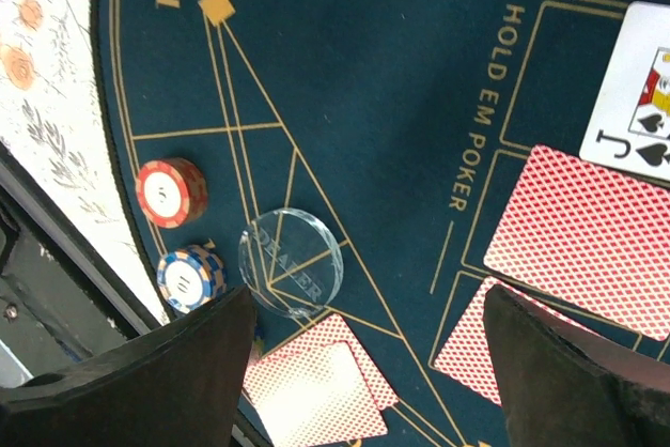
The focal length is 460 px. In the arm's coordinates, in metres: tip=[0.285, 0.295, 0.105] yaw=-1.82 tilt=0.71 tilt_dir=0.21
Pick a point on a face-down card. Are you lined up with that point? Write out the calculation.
Face-down card: at (612, 239)
Where the gripper would land if it went straight down: (436, 231)
Gap right in the image ≈ 0.080 m
Gap up in the image ≈ 0.003 m
Image right, in the arm's axes = (cos(yaw), sin(yaw)) = (cos(-1.82), sin(-1.82)) = (-0.247, -0.969)
Image up, in the arm's axes = (-sin(yaw), cos(yaw)) = (0.969, -0.247)
Move = gap right × image right + gap up × image up = 0.080 × (-0.247, -0.969) + 0.003 × (0.969, -0.247) = (-0.017, -0.078) m
Target = tip + move = (0.285, 0.295) + (-0.017, -0.078) = (0.268, 0.217) m
Distance to move = √((-0.017)² + (-0.078)²) = 0.080 m
Lined up (within 0.02 m)? 0.080 ≥ 0.02, so no
